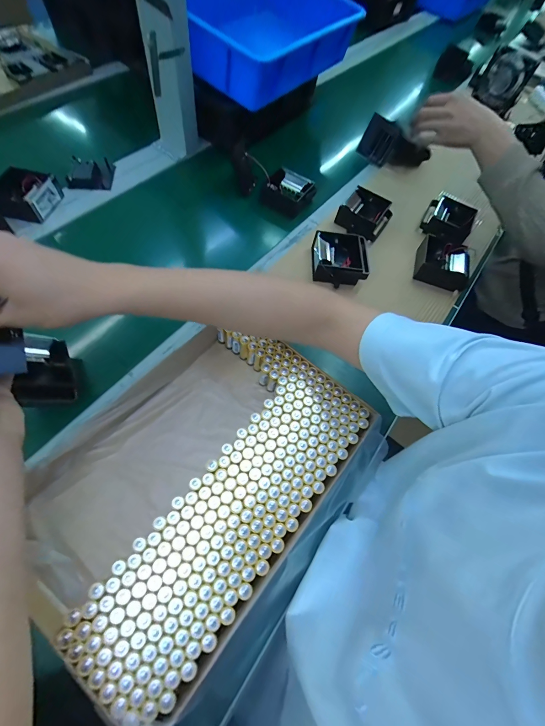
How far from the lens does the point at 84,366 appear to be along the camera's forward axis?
0.474 meters

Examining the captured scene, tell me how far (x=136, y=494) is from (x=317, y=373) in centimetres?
26.6

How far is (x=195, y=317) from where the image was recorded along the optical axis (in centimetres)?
34.5

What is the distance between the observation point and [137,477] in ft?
1.249

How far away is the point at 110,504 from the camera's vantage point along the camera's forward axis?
366 millimetres

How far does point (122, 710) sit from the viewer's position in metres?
0.258

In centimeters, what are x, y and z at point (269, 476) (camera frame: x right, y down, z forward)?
(-0.3, 12.8, 35.5)

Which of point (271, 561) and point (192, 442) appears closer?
point (271, 561)

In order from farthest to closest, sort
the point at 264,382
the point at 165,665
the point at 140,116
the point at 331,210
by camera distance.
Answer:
the point at 140,116
the point at 331,210
the point at 264,382
the point at 165,665

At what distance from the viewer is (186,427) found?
1.361 feet

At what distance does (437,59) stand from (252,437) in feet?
4.597

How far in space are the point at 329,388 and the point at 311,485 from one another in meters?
0.123

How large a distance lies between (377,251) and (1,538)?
2.423 ft

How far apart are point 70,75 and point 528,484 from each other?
47.69 inches

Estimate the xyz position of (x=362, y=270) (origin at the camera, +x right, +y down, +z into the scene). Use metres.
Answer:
(0.152, -0.156, 0.532)

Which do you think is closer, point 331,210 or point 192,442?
point 192,442

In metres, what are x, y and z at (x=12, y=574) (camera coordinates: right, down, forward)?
(-0.194, 0.158, 0.235)

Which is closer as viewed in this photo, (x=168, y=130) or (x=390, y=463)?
(x=390, y=463)

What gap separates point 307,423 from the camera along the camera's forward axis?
388 mm

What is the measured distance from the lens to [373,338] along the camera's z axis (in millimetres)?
312

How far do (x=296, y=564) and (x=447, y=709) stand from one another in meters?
0.181

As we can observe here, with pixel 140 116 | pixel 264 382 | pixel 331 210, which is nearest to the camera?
pixel 264 382

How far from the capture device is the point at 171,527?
1.053 ft
